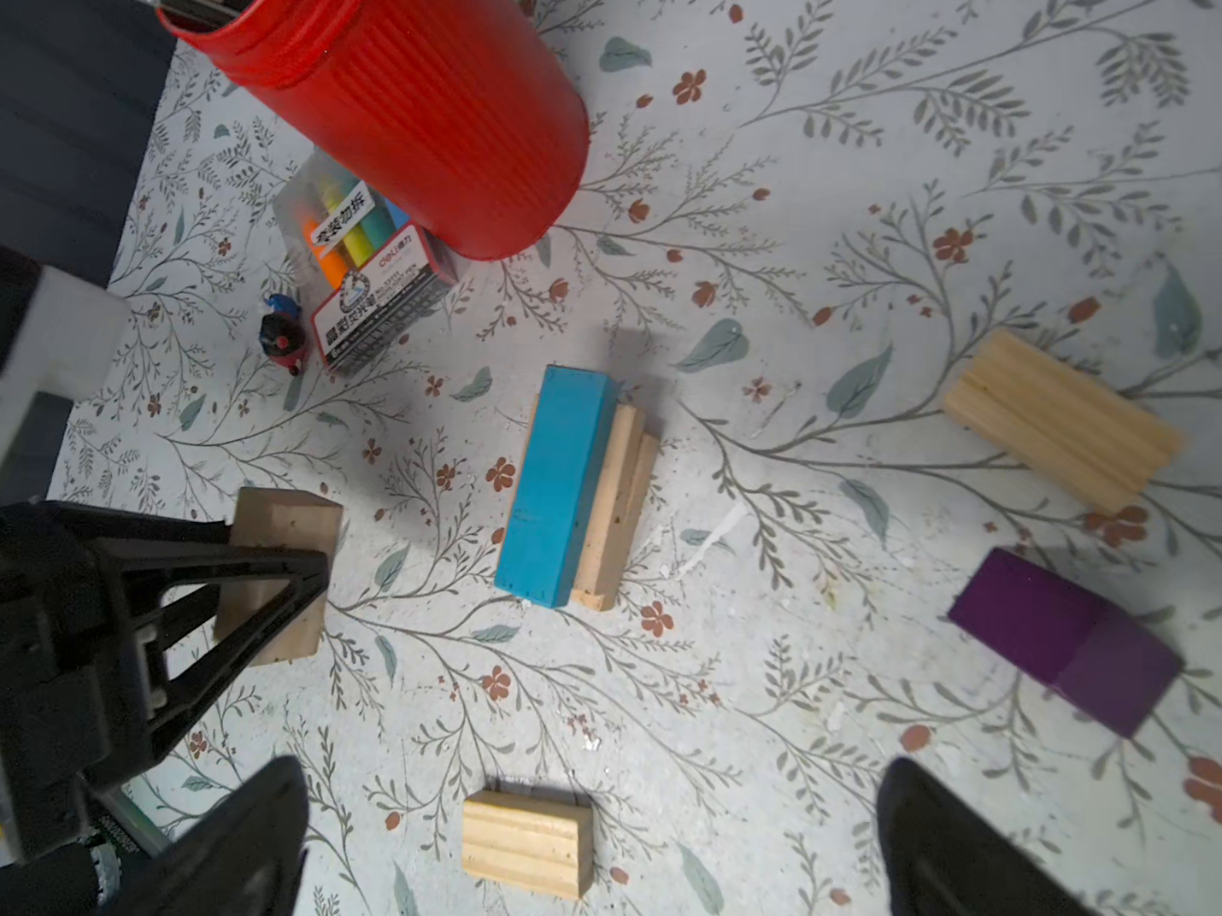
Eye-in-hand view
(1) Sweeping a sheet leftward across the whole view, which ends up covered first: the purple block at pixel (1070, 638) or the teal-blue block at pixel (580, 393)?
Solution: the purple block
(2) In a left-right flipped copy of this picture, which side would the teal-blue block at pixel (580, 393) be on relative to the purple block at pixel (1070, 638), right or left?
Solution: right
